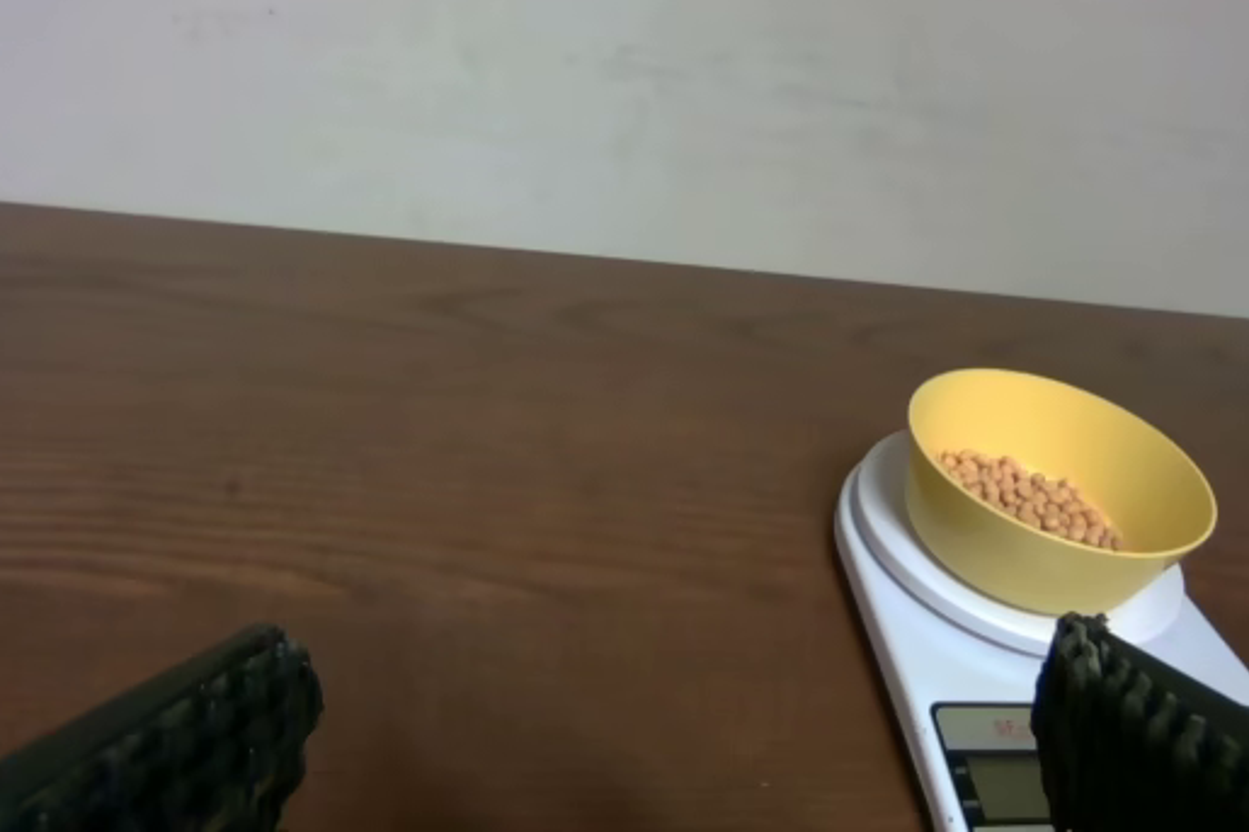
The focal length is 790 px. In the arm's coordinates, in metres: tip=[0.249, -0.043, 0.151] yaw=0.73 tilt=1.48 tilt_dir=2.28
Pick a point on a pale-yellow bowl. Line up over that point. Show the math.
Pale-yellow bowl: pixel (1012, 416)
Where the gripper would land: below the picture
Error right in the picture ~ 0.170 m
Error up in the picture ~ 0.244 m
Picture right, in the arm's axes = (cos(yaw), sin(yaw)) = (cos(0.73), sin(0.73)) = (0.745, 0.667)
Picture up, in the arm's axes = (-sin(yaw), cos(yaw)) = (-0.667, 0.745)
Move = error right * picture right + error up * picture up = 0.170 * (0.745, 0.667) + 0.244 * (-0.667, 0.745) = (-0.036, 0.295) m
New position = tip + move = (0.249, -0.043) + (-0.036, 0.295) = (0.213, 0.252) m
Length of the move = sqrt((-0.036)**2 + 0.295**2) = 0.297 m
Already lined up (within 0.02 m)? 0.297 >= 0.02, so no
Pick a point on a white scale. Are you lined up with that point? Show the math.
White scale: pixel (959, 646)
Where the gripper would land: below the picture
Error right in the picture ~ 0.128 m
Error up in the picture ~ 0.140 m
Picture right, in the arm's axes = (cos(yaw), sin(yaw)) = (cos(0.73), sin(0.73)) = (0.745, 0.667)
Picture up, in the arm's axes = (-sin(yaw), cos(yaw)) = (-0.667, 0.745)
Move = error right * picture right + error up * picture up = 0.128 * (0.745, 0.667) + 0.140 * (-0.667, 0.745) = (0.002, 0.190) m
New position = tip + move = (0.249, -0.043) + (0.002, 0.190) = (0.251, 0.147) m
Length of the move = sqrt(0.002**2 + 0.190**2) = 0.190 m
Lined up (within 0.02 m)? 0.190 >= 0.02, so no
